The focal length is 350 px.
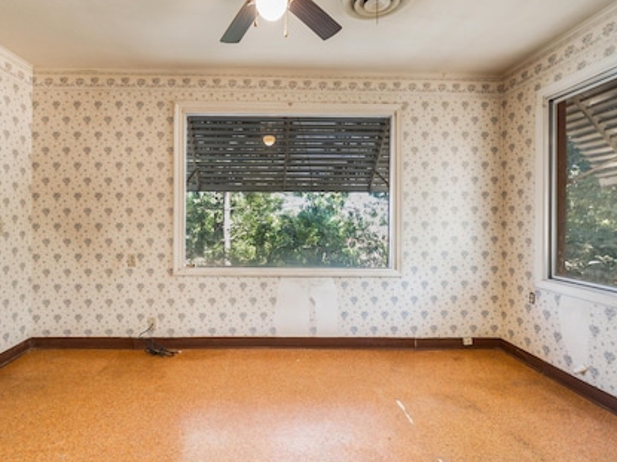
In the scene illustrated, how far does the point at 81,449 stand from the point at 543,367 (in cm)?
346

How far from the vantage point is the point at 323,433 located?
2.14 meters

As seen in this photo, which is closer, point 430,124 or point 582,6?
point 582,6

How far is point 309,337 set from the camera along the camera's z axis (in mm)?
3475

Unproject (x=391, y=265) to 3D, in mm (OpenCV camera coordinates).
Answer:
(813, 342, 3568)

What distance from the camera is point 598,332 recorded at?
265cm

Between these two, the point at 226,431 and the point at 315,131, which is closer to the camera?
the point at 226,431

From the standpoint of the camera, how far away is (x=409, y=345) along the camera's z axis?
3.55 metres

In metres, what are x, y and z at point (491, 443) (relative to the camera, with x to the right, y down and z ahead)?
(1.05, 1.23, 2.13)

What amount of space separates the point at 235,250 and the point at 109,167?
1488 mm

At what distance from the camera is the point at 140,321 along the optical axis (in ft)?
10.9

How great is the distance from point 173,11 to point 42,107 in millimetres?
1924

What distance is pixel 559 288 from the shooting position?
296cm

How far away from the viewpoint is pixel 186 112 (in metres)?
3.33

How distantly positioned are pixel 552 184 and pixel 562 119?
0.56m

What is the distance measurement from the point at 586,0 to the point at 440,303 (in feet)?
8.51

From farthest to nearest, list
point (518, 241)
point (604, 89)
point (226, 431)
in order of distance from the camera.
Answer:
1. point (518, 241)
2. point (604, 89)
3. point (226, 431)

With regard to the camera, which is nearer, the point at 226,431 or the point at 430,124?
the point at 226,431

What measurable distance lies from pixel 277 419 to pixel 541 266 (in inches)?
101

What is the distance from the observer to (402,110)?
352 cm

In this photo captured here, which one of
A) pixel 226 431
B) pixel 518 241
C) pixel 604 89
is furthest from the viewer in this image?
pixel 518 241

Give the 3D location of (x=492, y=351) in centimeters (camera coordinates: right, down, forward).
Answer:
(178, 118, 357)

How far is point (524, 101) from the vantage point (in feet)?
11.0
